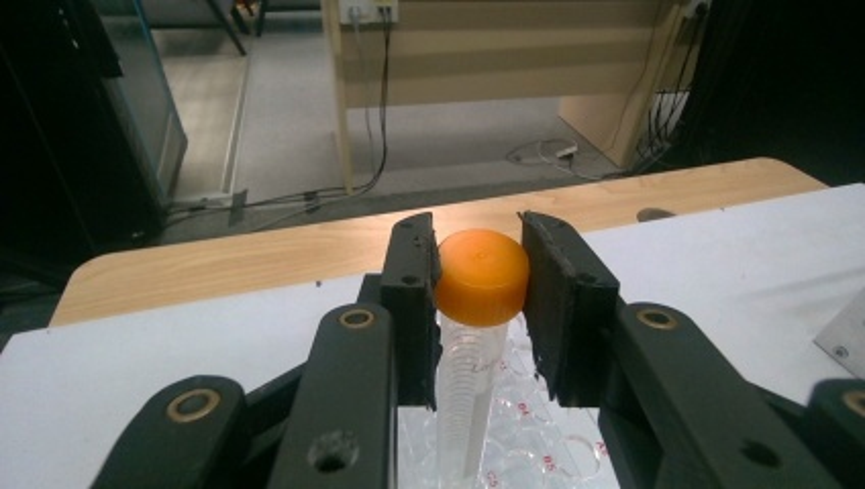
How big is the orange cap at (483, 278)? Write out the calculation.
True size ≈ 1.8 cm
Edge pixels: (441, 274), (526, 282)
Apparent size = √((526 − 441)² + (282 − 274)²) = 85 px
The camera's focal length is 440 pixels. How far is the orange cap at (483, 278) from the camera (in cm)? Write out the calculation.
Depth = focal length × true size / apparent size = 440 × 1.8 / 85 = 9.3 cm
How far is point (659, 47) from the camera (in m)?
1.51
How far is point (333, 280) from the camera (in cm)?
34.6
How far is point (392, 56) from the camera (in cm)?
136.3
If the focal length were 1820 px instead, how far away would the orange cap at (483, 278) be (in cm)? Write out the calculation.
Depth = focal length × true size / apparent size = 1820 × 1.8 / 85 = 38.5 cm
